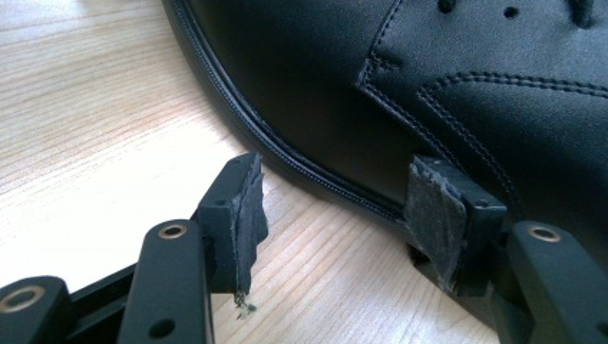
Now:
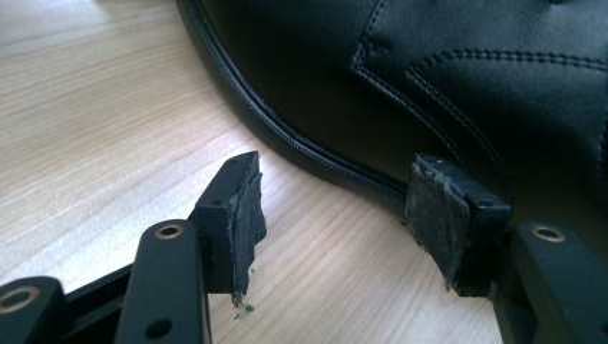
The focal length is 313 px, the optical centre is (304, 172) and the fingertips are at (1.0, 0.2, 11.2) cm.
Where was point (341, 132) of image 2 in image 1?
[341, 151]
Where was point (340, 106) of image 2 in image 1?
[342, 124]
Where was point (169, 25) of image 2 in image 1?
[154, 22]
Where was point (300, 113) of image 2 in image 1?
[296, 129]
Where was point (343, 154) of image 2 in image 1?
[341, 173]
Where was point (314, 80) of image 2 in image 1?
[314, 95]
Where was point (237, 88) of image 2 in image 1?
[227, 97]
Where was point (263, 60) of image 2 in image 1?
[257, 70]
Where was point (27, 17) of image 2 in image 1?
out of view
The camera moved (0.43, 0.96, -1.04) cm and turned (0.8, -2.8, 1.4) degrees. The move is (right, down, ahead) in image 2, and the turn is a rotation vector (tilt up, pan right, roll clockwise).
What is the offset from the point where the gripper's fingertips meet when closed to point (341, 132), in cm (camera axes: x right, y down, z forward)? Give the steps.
Same point in image 1: (341, 151)
Lens distortion: small
Without the rotation = (341, 151) rotated by (-0.8, 2.8, -1.4) degrees = (356, 154)
Shift in y = 154 - 132 = 22 px
Pixels from centre = 154 - 172 = -18 px
Depth = (focal length * move down - pixels from centre * move ahead) / shift = (313 * 0.96 - (-18) * (-1.04)) / 22 = (300.48 - 18.72) / 22 = 281.76 / 22 = 12.8 cm
Right of the camera = (x - centre x) * depth / focal length = (341 - 304) * 12.8 / 313 = 1.5 cm
Down from the camera = (y - centre y) * depth / focal length = (132 - 172) * 12.8 / 313 = -1.6 cm
Offset = (right, down, depth) - fingertips = (1.5, -1.6, 12.8) - (1.0, 0.2, 11.2) = (0.5, -1.8, 1.6) cm
Between the fingers? no
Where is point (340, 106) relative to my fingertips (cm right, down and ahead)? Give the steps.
Same point in image 1: (342, 124)
Lens distortion: small
Without the rotation = (342, 124) rotated by (-0.8, 2.8, -1.4) degrees = (356, 127)
Shift in y = 127 - 106 = 21 px
Pixels from centre = 127 - 172 = -45 px
Depth = (focal length * move down - pixels from centre * move ahead) / shift = (313 * 0.96 - (-45) * (-1.04)) / 21 = (300.48 - 46.8) / 21 = 253.68 / 21 = 12.1 cm
Right of the camera = (x - centre x) * depth / focal length = (340 - 304) * 12.1 / 313 = 1.4 cm
Down from the camera = (y - centre y) * depth / focal length = (106 - 172) * 12.1 / 313 = -2.6 cm
Offset = (right, down, depth) - fingertips = (1.4, -2.6, 12.1) - (1.0, 0.2, 11.2) = (0.4, -2.8, 0.9) cm
Between the fingers? no
